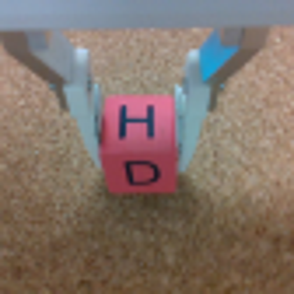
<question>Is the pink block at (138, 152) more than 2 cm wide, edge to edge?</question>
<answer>yes</answer>
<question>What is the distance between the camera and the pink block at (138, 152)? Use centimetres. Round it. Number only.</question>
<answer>17</answer>
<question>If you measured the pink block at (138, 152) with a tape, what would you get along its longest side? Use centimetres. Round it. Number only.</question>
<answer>5</answer>
